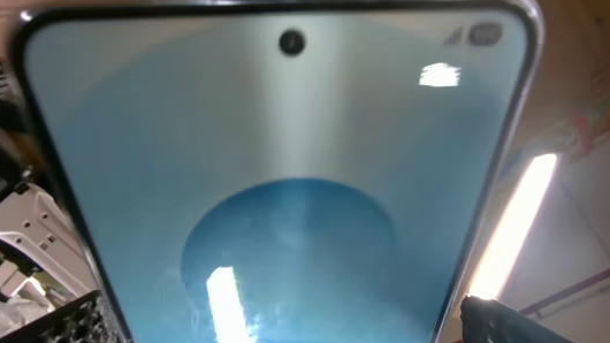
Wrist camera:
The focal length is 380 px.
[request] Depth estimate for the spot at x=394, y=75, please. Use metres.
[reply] 0.069 metres
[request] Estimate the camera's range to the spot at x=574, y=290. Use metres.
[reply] 2.087 metres
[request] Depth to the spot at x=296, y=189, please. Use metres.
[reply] 0.079 metres
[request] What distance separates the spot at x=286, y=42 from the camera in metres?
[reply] 0.064 metres
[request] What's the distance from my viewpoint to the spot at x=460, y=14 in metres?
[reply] 0.065 metres
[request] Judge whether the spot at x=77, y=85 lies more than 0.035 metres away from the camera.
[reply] Yes
